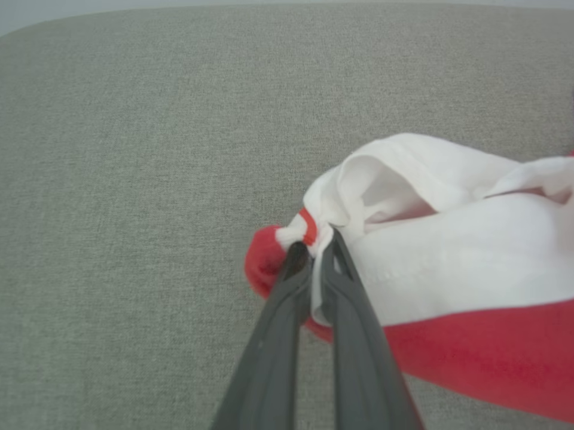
Between the spot at (380, 194) and the spot at (186, 125), the lens is nearest to the spot at (380, 194).
Looking at the spot at (208, 371) and the spot at (156, 120), what sits nearer the lens is the spot at (208, 371).
The image puts the spot at (194, 68) at a depth of 8.5 inches.
The distance from the camera to the spot at (259, 47) is 8.8 inches.
